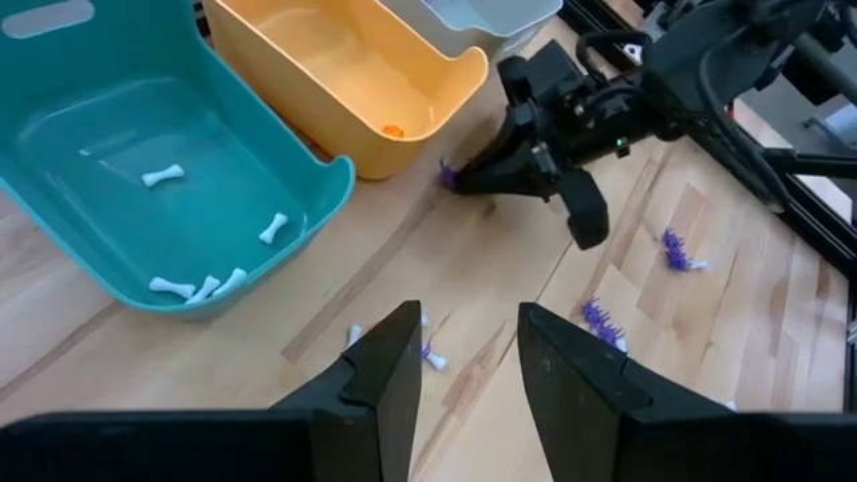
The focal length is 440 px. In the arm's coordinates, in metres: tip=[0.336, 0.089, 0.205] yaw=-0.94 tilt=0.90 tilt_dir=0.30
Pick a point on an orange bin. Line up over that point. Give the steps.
Orange bin: pixel (335, 60)
Where the gripper would land: (327, 413)
Gap right in the image ≈ -0.029 m
Gap up in the image ≈ 0.297 m
Image right, in the arm's axes = (cos(yaw), sin(yaw)) = (cos(-0.94), sin(-0.94)) = (0.590, -0.808)
Image up, in the arm's axes = (-sin(yaw), cos(yaw)) = (0.808, 0.590)
Move = gap right × image right + gap up × image up = -0.029 × (0.590, -0.808) + 0.297 × (0.808, 0.590) = (0.223, 0.199) m
Goal = tip + move = (0.336, 0.089) + (0.223, 0.199) = (0.559, 0.288) m
Distance to move = √(0.223² + 0.199²) = 0.299 m
Already lined up (within 0.02 m)? 0.299 ≥ 0.02, so no
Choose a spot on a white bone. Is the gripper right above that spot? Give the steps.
White bone: pixel (174, 172)
Where the gripper would land: (327, 413)
Gap right in the image ≈ -0.123 m
Gap up in the image ≈ 0.148 m
Image right, in the arm's axes = (cos(yaw), sin(yaw)) = (cos(-0.94), sin(-0.94)) = (0.590, -0.808)
Image up, in the arm's axes = (-sin(yaw), cos(yaw)) = (0.808, 0.590)
Move = gap right × image right + gap up × image up = -0.123 × (0.590, -0.808) + 0.148 × (0.808, 0.590) = (0.047, 0.187) m
Goal = tip + move = (0.336, 0.089) + (0.047, 0.187) = (0.383, 0.276) m
Distance to move = √(0.047² + 0.187²) = 0.193 m
Lined up (within 0.02 m)? 0.193 ≥ 0.02, so no
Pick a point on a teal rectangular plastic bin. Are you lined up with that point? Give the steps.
Teal rectangular plastic bin: pixel (126, 105)
Where the gripper would land: (327, 413)
Gap right in the image ≈ -0.167 m
Gap up in the image ≈ 0.196 m
Image right, in the arm's axes = (cos(yaw), sin(yaw)) = (cos(-0.94), sin(-0.94)) = (0.590, -0.808)
Image up, in the arm's axes = (-sin(yaw), cos(yaw)) = (0.808, 0.590)
Move = gap right × image right + gap up × image up = -0.167 × (0.590, -0.808) + 0.196 × (0.808, 0.590) = (0.060, 0.251) m
Goal = tip + move = (0.336, 0.089) + (0.060, 0.251) = (0.396, 0.340) m
Distance to move = √(0.060² + 0.251²) = 0.258 m
Lined up (within 0.02 m)? 0.258 ≥ 0.02, so no
